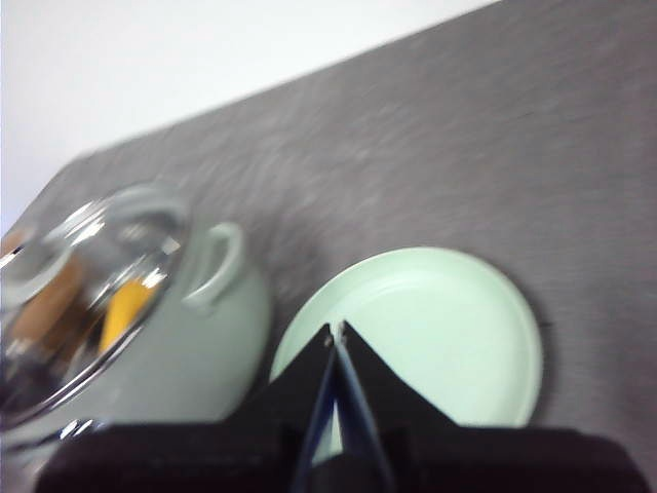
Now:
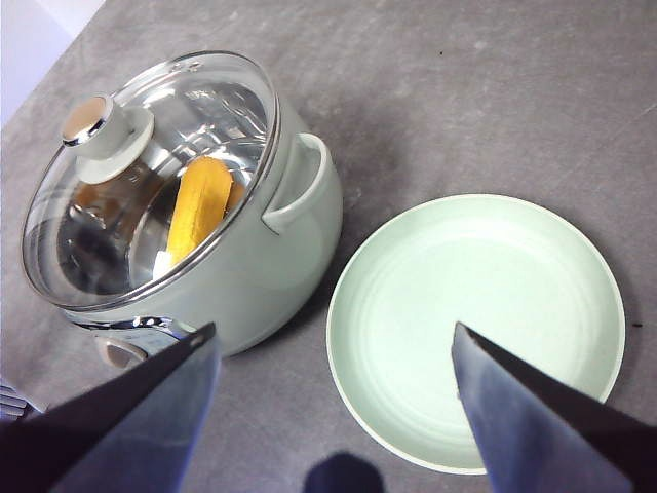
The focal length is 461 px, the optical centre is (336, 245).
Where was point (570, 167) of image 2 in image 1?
[454, 219]
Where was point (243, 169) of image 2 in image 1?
hidden
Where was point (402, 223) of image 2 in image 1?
[325, 295]
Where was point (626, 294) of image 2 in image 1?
[532, 301]
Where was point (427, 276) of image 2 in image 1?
hidden
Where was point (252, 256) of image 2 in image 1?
[178, 341]
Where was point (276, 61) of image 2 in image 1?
[197, 204]
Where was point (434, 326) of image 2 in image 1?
hidden
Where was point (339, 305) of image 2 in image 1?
hidden
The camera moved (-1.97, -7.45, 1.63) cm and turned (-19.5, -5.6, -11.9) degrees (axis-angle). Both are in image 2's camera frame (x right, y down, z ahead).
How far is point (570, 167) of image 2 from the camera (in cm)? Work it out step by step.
Match in image 1: (454, 219)
Lens distortion: small
Corrected for the turn = (454, 219) rotated by (19.5, 5.6, 11.9) degrees = (535, 83)
Disparity in y = 83 - 167 = -84 px
Pixels from centre = 83 - 245 = -162 px
Depth = (focal length * move down - pixels from centre * move ahead) / disparity = (461 * (-7.45) - (-162) * 1.63) / (-84) = (-3434.45 - (-264.06)) / (-84) = -3170.39 / (-84) = 37.7 cm
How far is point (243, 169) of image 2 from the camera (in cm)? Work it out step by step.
Match in image 1: hidden, so can't triangulate
Estimated depth: about 46.9 cm
